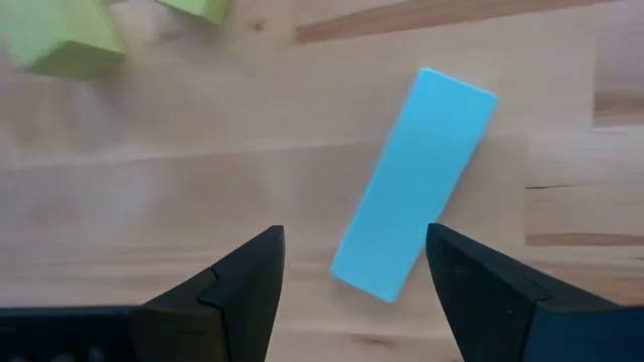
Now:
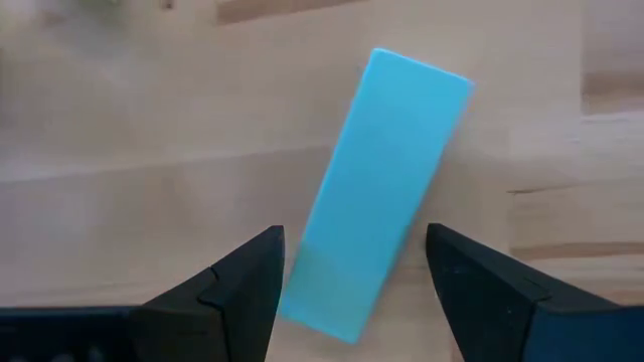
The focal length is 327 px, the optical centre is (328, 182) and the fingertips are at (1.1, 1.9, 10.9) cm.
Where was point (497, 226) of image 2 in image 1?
[516, 216]
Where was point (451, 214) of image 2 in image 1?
[477, 203]
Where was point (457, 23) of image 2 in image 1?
[489, 48]
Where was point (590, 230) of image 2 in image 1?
[596, 223]
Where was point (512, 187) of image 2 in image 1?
[530, 183]
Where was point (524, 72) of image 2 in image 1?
[543, 89]
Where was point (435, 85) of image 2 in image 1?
[468, 98]
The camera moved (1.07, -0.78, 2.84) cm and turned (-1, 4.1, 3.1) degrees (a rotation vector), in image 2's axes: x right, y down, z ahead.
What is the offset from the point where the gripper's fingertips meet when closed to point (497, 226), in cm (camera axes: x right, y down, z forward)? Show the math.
In image 1: (516, 216)
Lens distortion: small
Without the rotation = (516, 216) rotated by (1, -4.1, -3.1) degrees = (487, 200)
Shift in y = 200 - 226 = -26 px
Pixels from centre = 200 - 182 = 18 px
Depth = (focal length * move down - pixels from centre * move ahead) / shift = (327 * (-0.78) - 18 * 2.84) / (-26) = (-255.06 - 51.12) / (-26) = -306.18 / (-26) = 11.8 cm
Right of the camera = (x - centre x) * depth / focal length = (497 - 328) * 11.8 / 327 = 6.1 cm
Down from the camera = (y - centre y) * depth / focal length = (226 - 182) * 11.8 / 327 = 1.6 cm
From the fingertips = (right, down, depth) - fingertips = (6.1, 1.6, 11.8) - (1.1, 1.9, 10.9) = (5.0, -0.3, 0.9) cm
Between the fingers? no
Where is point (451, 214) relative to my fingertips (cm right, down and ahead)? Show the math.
In image 1: (477, 203)
Lens distortion: small
Without the rotation = (477, 203) rotated by (1, -4.1, -3.1) degrees = (450, 190)
Shift in y = 190 - 214 = -24 px
Pixels from centre = 190 - 182 = 8 px
Depth = (focal length * move down - pixels from centre * move ahead) / shift = (327 * (-0.78) - 8 * 2.84) / (-24) = (-255.06 - 22.72) / (-24) = -277.78 / (-24) = 11.6 cm
Right of the camera = (x - centre x) * depth / focal length = (451 - 328) * 11.6 / 327 = 4.4 cm
Down from the camera = (y - centre y) * depth / focal length = (214 - 182) * 11.6 / 327 = 1.1 cm
From the fingertips = (right, down, depth) - fingertips = (4.4, 1.1, 11.6) - (1.1, 1.9, 10.9) = (3.3, -0.8, 0.7) cm
Between the fingers? maybe
